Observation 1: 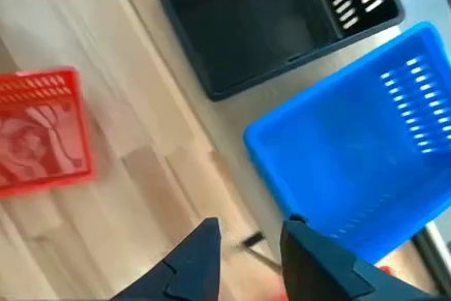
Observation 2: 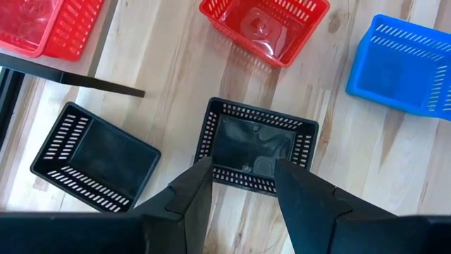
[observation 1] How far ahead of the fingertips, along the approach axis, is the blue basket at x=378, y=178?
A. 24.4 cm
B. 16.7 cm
B
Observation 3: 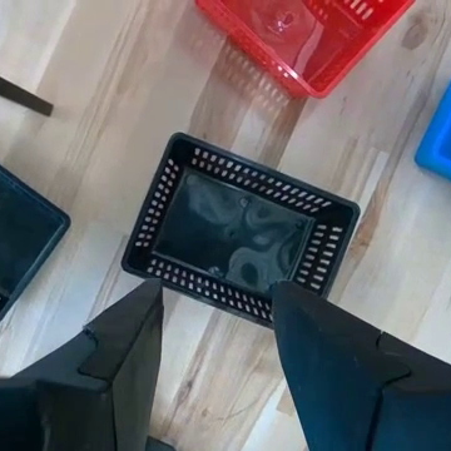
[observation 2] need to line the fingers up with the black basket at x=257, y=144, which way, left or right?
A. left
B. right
B
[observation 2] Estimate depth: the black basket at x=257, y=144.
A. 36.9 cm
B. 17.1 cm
A
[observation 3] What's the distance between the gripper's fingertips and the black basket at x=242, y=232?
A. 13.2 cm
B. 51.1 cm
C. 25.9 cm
C
